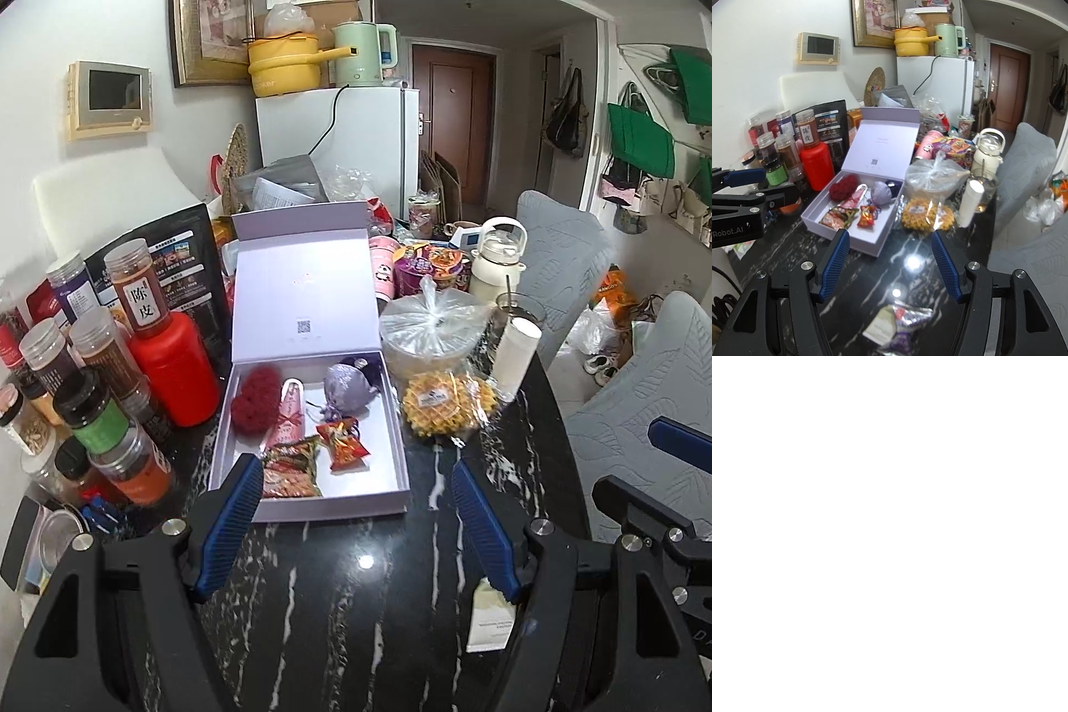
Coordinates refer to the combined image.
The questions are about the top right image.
**Which is closer: the small wrapped packet seen at x=900, y=326, the open lavender gift box seen at x=817, y=226? Reply in plain English.**
Out of the small wrapped packet seen at x=900, y=326 and the open lavender gift box seen at x=817, y=226, closest to the camera is the small wrapped packet.

**Please compare the red crocheted heart seen at x=842, y=188 and the spot at x=947, y=315 and say which is nearer to the camera. Reply in plain English.**
Comparing the red crocheted heart seen at x=842, y=188 with the spot at x=947, y=315, the nearer to the camera is the spot at x=947, y=315.

**please estimate depth for the lavender sachet seen at x=880, y=193
Reply in plain English.**
Looking through the camera, the lavender sachet seen at x=880, y=193 is about 45.8cm away.

